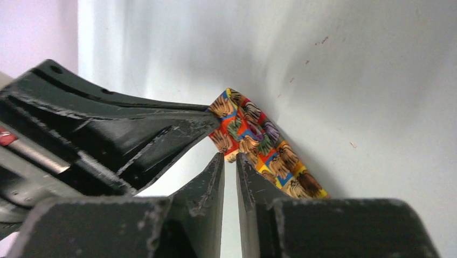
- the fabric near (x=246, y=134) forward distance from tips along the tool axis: 1 inch
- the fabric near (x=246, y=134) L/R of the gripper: Right
